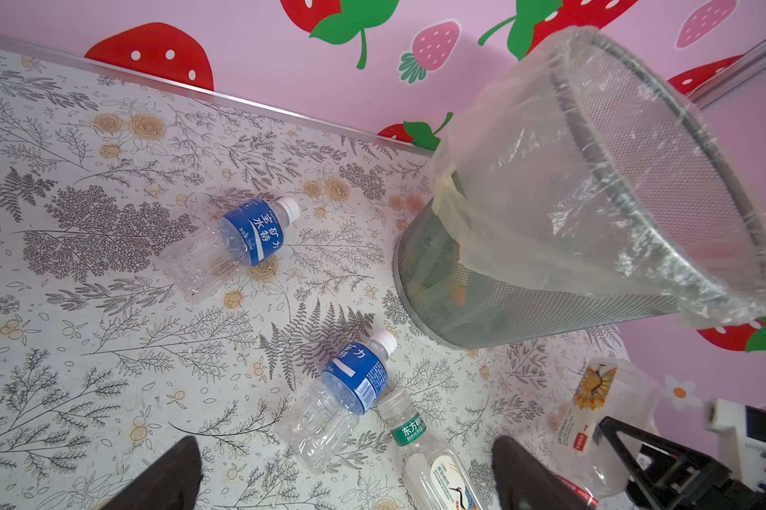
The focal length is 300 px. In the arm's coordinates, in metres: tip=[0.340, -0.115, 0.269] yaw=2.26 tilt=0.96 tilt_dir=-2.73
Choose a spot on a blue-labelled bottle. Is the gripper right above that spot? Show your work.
Blue-labelled bottle: pixel (318, 422)
Spot straight below the gripper: (257, 440)
Offset right in the picture: about 0.062 m
Offset up in the picture: about 0.015 m
Picture right, in the arm's axes = (cos(yaw), sin(yaw)) = (cos(2.26), sin(2.26)) = (-0.636, 0.772)
Picture up, in the arm's axes = (-sin(yaw), cos(yaw)) = (-0.772, -0.636)
Move = offset right * picture right + offset up * picture up = 0.062 * (-0.636, 0.772) + 0.015 * (-0.772, -0.636) = (-0.051, 0.038) m
Target = tip + move = (0.340, -0.115) + (-0.051, 0.038) = (0.289, -0.077) m
Distance to move = sqrt((-0.051)^2 + 0.038^2) = 0.064 m
Lined up (within 0.02 m)? 0.064 >= 0.02, so no
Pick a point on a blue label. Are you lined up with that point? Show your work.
Blue label: pixel (253, 218)
Spot straight below the gripper: (257, 440)
Offset right in the picture: about -0.037 m
Offset up in the picture: about 0.205 m
Picture right, in the arm's axes = (cos(yaw), sin(yaw)) = (cos(2.26), sin(2.26)) = (-0.636, 0.772)
Picture up, in the arm's axes = (-sin(yaw), cos(yaw)) = (-0.772, -0.636)
Move = offset right * picture right + offset up * picture up = -0.037 * (-0.636, 0.772) + 0.205 * (-0.772, -0.636) = (-0.135, -0.159) m
Target = tip + move = (0.340, -0.115) + (-0.135, -0.159) = (0.205, -0.274) m
Distance to move = sqrt((-0.135)^2 + (-0.159)^2) = 0.209 m
Lined up (within 0.02 m)? 0.209 >= 0.02, so no
